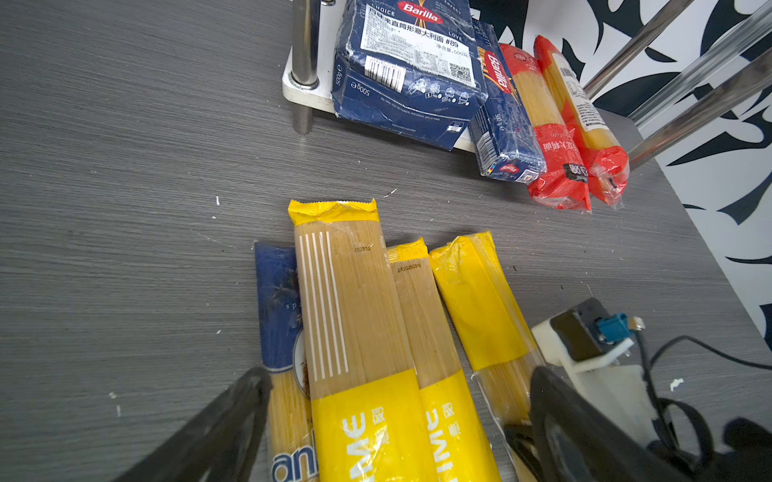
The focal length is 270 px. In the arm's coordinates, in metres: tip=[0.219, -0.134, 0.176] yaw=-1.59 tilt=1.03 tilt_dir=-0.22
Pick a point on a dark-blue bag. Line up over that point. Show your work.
Dark-blue bag: at (278, 300)
Where the gripper would land: (338, 394)
Error right in the picture ≈ -0.053 m
Error up in the picture ≈ 0.063 m
Picture right, in the arm's axes = (cos(yaw), sin(yaw)) = (cos(-1.59), sin(-1.59)) = (-0.019, -1.000)
Picture up, in the arm's axes = (-sin(yaw), cos(yaw)) = (1.000, -0.019)
Move = error right × picture right + error up × picture up = -0.053 × (-0.019, -1.000) + 0.063 × (1.000, -0.019) = (0.064, 0.052) m
New position = tip + move = (0.219, -0.134) + (0.064, 0.052) = (0.283, -0.082) m
Length of the move = √(0.064² + 0.052²) = 0.082 m
Already lined up (within 0.02 m)? 0.082 ≥ 0.02, so no
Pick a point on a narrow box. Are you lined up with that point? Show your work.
Narrow box: at (501, 109)
Where the gripper would land: (338, 394)
Error right in the picture ≈ 0.148 m
Error up in the picture ≈ 0.264 m
Picture right, in the arm's axes = (cos(yaw), sin(yaw)) = (cos(-1.59), sin(-1.59)) = (-0.019, -1.000)
Picture up, in the arm's axes = (-sin(yaw), cos(yaw)) = (1.000, -0.019)
Move = error right × picture right + error up × picture up = 0.148 × (-0.019, -1.000) + 0.264 × (1.000, -0.019) = (0.261, -0.153) m
New position = tip + move = (0.219, -0.134) + (0.261, -0.153) = (0.480, -0.287) m
Length of the move = √(0.261² + (-0.153)²) = 0.303 m
Lined up (within 0.02 m)? 0.303 ≥ 0.02, so no
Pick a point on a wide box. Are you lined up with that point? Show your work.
Wide box: at (409, 62)
Where the gripper would land: (338, 394)
Error right in the picture ≈ 0.024 m
Error up in the picture ≈ 0.242 m
Picture right, in the arm's axes = (cos(yaw), sin(yaw)) = (cos(-1.59), sin(-1.59)) = (-0.019, -1.000)
Picture up, in the arm's axes = (-sin(yaw), cos(yaw)) = (1.000, -0.019)
Move = error right × picture right + error up × picture up = 0.024 × (-0.019, -1.000) + 0.242 × (1.000, -0.019) = (0.242, -0.029) m
New position = tip + move = (0.219, -0.134) + (0.242, -0.029) = (0.461, -0.163) m
Length of the move = √(0.242² + (-0.029)²) = 0.244 m
Lined up (within 0.02 m)? 0.244 ≥ 0.02, so no
